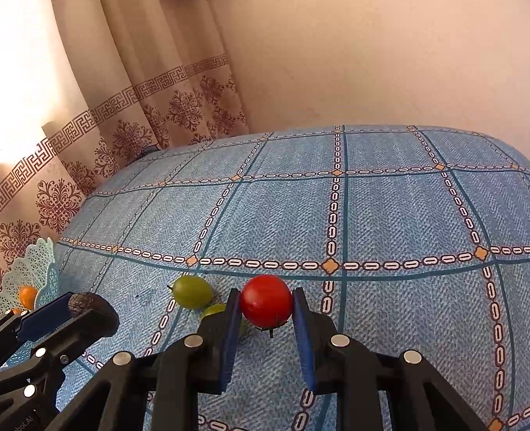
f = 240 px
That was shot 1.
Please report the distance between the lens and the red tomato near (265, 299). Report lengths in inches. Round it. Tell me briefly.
Depth: 4 inches.
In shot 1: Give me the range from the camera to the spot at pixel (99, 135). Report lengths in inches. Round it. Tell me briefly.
The depth is 18 inches.
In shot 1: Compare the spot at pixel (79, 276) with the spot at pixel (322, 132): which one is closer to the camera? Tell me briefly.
The spot at pixel (79, 276), by the look of it.
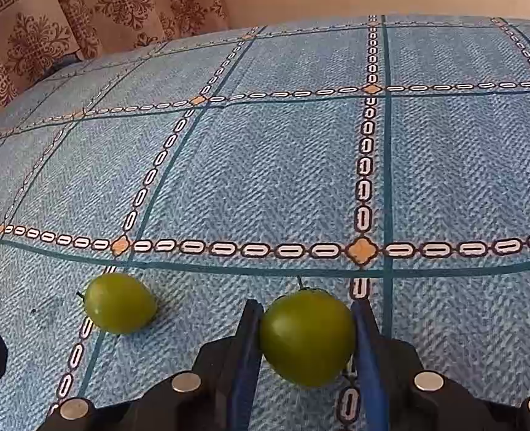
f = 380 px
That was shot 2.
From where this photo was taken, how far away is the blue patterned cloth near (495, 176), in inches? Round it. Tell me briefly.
Somewhere near 6 inches.
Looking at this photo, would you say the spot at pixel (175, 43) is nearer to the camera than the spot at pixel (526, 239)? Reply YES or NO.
NO
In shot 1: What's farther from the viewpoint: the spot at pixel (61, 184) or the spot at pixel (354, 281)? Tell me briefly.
the spot at pixel (61, 184)
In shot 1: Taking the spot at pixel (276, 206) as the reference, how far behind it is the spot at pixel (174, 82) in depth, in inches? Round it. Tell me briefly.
Depth difference is 14 inches.
